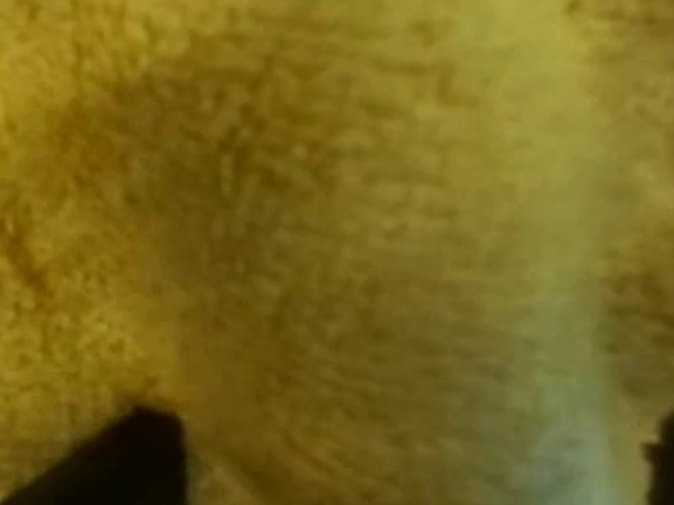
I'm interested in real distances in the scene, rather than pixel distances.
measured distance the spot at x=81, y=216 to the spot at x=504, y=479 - 69 millimetres
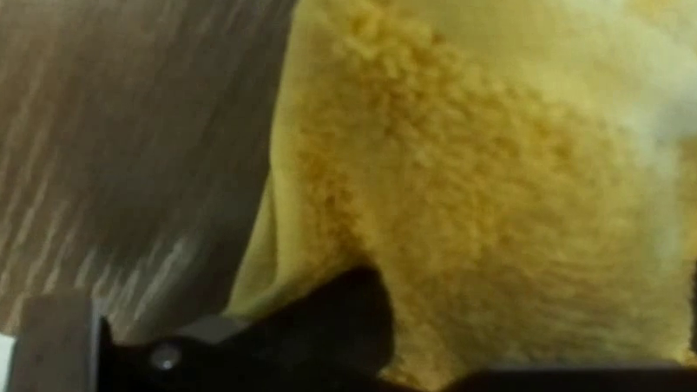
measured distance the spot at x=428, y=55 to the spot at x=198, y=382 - 61 millimetres
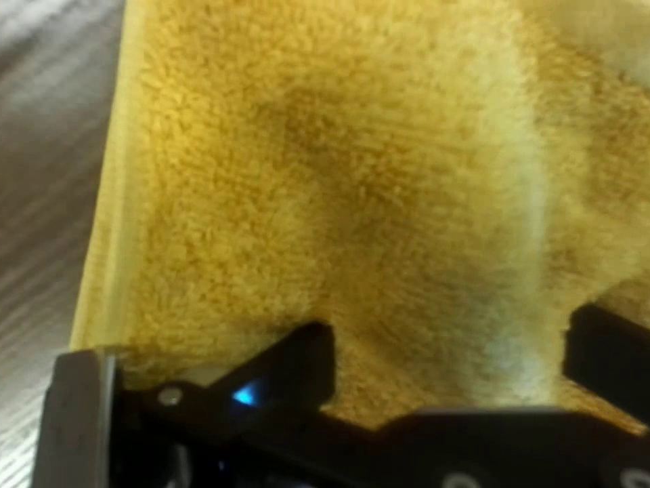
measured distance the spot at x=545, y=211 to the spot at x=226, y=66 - 85 millimetres
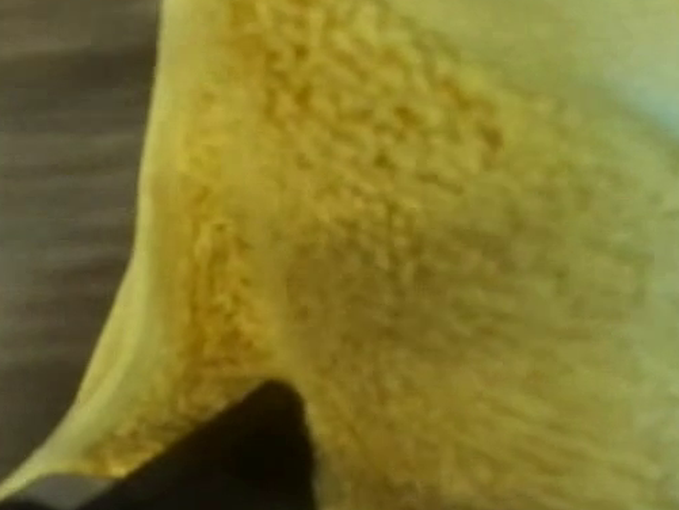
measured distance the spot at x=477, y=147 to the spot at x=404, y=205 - 12 millimetres
